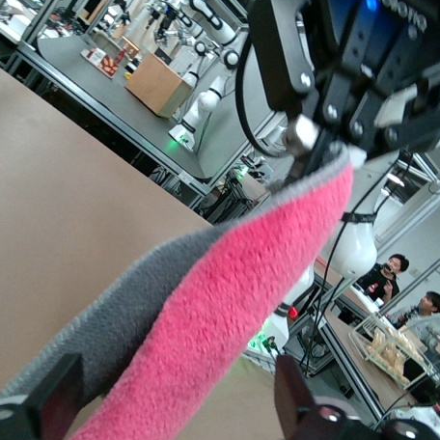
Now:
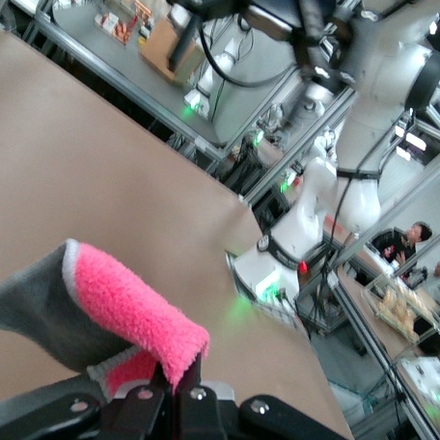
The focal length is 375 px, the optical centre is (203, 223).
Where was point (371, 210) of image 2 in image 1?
[366, 255]
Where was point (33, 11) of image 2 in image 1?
[17, 42]
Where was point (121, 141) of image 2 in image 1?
[101, 175]
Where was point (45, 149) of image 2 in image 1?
[16, 182]
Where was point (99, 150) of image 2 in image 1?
[77, 184]
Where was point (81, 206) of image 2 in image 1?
[52, 247]
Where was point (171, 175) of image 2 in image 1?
[153, 211]
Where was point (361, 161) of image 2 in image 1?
[356, 204]
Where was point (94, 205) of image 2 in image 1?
[66, 245]
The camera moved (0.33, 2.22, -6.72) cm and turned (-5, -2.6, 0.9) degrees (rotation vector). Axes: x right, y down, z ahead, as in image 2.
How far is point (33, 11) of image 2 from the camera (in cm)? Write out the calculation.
In image 1: (17, 42)
Lens distortion: small
With the camera's turn undone = (17, 42) rotated by (5, 2.6, -0.9) degrees = (27, 7)
Parallax in x = 27 − 33 = -6 px, too small to triangulate
Estimated depth ≈ 169.4 cm
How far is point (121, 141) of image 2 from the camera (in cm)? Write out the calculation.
In image 1: (101, 175)
Lens distortion: small
With the camera's turn undone = (101, 175) rotated by (5, 2.6, -0.9) degrees = (117, 144)
Parallax in x = 117 − 121 = -4 px, too small to triangulate
Estimated depth ≈ 124.6 cm
